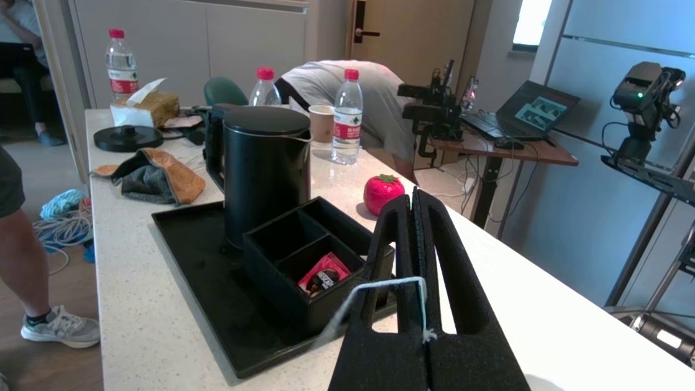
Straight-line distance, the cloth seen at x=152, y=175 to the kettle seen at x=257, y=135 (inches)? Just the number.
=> 12.6
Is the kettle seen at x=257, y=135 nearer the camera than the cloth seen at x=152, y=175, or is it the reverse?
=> kettle
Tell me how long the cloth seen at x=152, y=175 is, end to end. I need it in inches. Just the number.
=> 8.0
